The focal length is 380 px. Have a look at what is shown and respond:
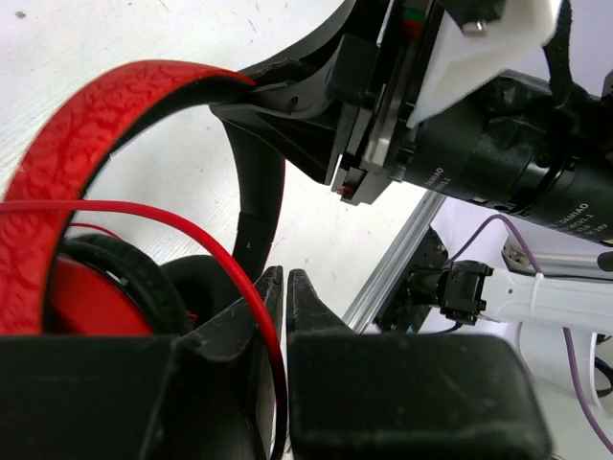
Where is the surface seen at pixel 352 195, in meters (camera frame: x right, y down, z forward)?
(0.028, -0.020, 0.194)

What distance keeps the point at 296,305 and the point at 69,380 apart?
2.83 inches

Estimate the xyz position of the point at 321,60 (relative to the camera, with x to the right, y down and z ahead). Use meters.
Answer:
(0.009, -0.074, 0.160)

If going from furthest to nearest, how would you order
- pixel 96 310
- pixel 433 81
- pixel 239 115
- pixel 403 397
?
pixel 239 115, pixel 96 310, pixel 433 81, pixel 403 397

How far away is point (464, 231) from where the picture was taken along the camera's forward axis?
72.2 cm

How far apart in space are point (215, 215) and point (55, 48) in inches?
8.26

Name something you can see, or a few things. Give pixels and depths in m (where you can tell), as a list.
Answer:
- thin red cord (220, 251)
- headband (86, 163): 0.121 m

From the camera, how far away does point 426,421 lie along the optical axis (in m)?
0.030

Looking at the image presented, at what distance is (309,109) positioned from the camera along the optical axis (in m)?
0.151

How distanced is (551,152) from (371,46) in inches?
3.22

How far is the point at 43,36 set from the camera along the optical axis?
322mm

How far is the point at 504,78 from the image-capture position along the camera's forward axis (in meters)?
0.133

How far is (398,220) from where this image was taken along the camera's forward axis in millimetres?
610

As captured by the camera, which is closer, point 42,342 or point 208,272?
point 42,342

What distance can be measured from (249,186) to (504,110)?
0.489 ft

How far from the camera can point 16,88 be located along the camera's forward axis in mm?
312

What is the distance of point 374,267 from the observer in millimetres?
579

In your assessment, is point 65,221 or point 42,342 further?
point 65,221
